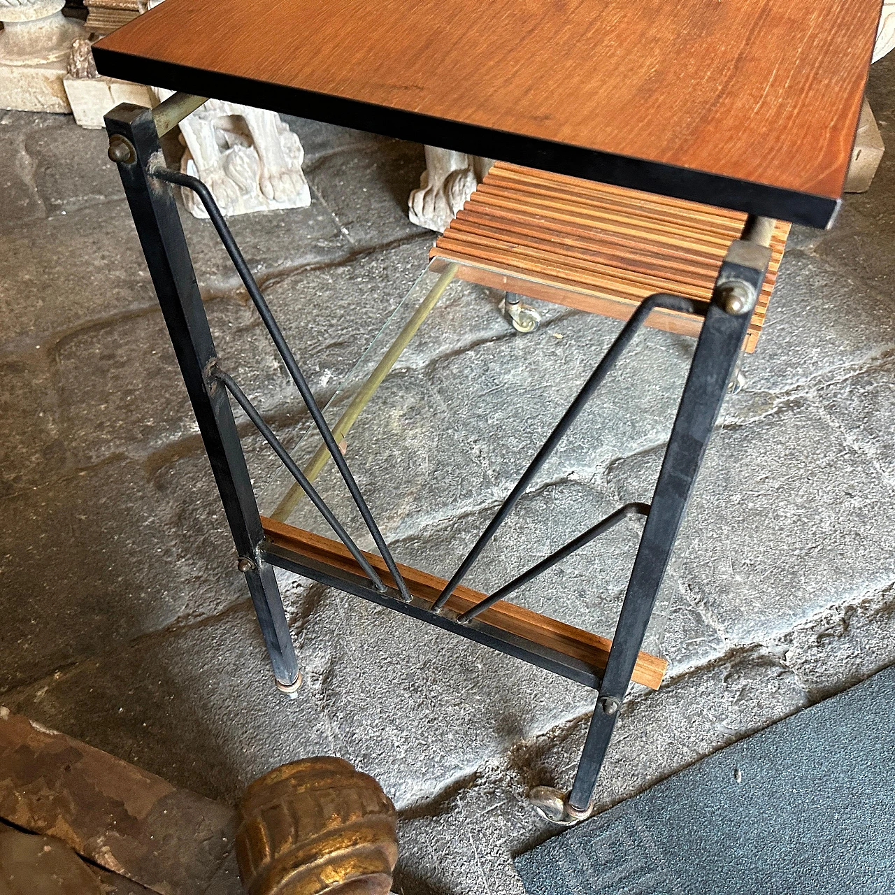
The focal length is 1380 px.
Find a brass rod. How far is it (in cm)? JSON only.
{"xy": [365, 393], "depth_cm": 144.9}
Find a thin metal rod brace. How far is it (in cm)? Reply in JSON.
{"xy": [285, 356], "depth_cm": 109.3}
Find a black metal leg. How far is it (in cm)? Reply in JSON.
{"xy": [200, 368], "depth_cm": 109.8}
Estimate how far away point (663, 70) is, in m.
0.954
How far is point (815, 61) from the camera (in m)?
0.962
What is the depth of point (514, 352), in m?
1.723
